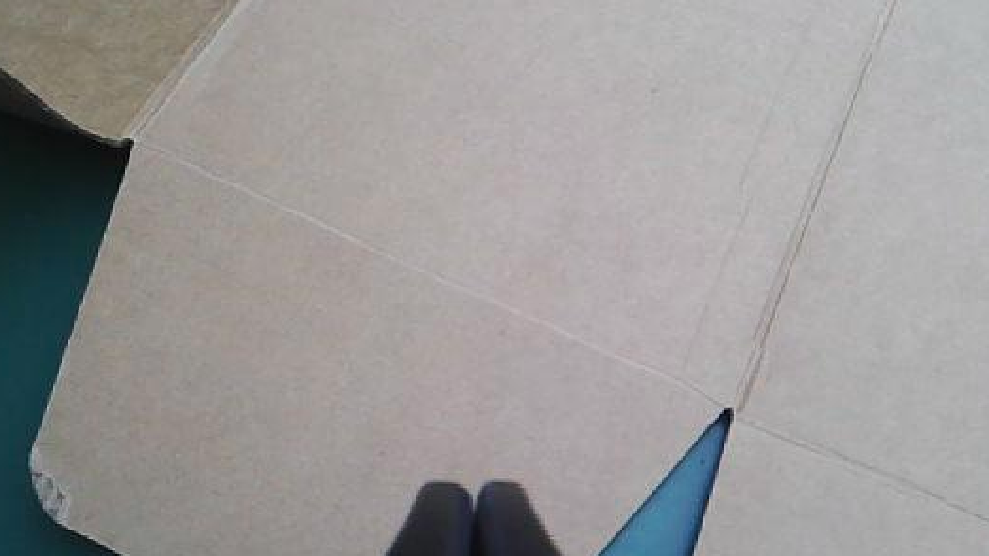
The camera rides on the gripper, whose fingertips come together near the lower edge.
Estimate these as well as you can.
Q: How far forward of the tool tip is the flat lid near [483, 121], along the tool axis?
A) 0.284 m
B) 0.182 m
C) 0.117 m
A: B) 0.182 m
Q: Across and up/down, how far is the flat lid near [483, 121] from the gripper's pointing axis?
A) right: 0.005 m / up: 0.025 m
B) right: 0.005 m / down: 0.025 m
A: A) right: 0.005 m / up: 0.025 m
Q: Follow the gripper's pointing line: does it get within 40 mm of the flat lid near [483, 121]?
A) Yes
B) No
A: A) Yes
